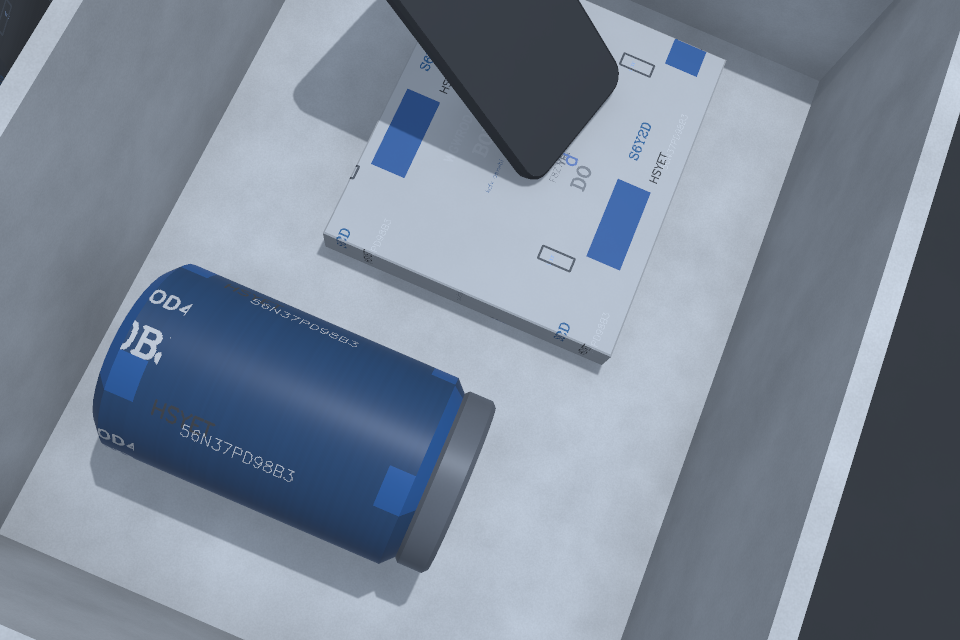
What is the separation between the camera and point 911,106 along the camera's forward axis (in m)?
0.365

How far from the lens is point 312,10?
0.510m

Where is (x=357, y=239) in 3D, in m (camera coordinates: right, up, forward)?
(-0.059, 0.039, 0.459)

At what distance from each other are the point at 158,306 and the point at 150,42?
105 mm

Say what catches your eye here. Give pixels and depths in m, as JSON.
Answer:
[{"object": "box", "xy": [516, 227], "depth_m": 0.468}]

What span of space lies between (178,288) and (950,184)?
40.8 cm

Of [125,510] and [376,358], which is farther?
[125,510]

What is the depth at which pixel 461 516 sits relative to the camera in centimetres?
45.5

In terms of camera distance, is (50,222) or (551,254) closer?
(50,222)

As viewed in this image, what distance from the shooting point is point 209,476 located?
15.22 inches

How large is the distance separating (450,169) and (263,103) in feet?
0.351

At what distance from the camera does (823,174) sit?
0.443 m

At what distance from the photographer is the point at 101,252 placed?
0.416 m

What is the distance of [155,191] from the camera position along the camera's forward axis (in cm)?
44.6

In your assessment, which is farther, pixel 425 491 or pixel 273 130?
pixel 273 130

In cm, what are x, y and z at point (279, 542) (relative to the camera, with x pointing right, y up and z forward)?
(-9.3, -10.3, 44.5)

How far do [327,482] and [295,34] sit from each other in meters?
0.254

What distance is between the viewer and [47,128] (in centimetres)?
33.1
